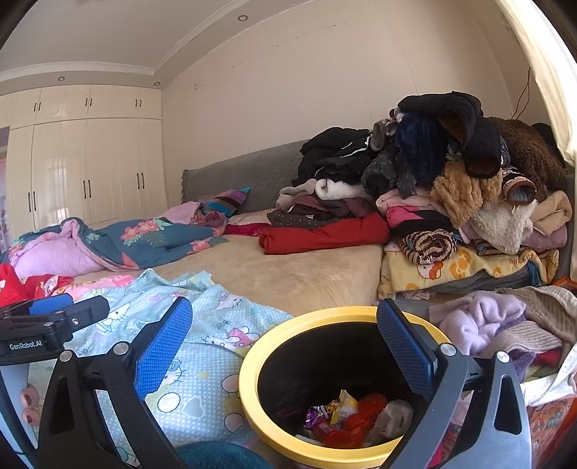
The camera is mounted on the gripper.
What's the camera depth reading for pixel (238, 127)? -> 2.04 metres
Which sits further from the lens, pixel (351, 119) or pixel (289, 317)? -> Pixel (351, 119)
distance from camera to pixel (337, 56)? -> 1.39 metres
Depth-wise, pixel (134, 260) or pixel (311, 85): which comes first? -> Pixel (134, 260)
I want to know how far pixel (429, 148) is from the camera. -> 0.66 metres
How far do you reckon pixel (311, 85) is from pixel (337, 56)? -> 0.35 metres
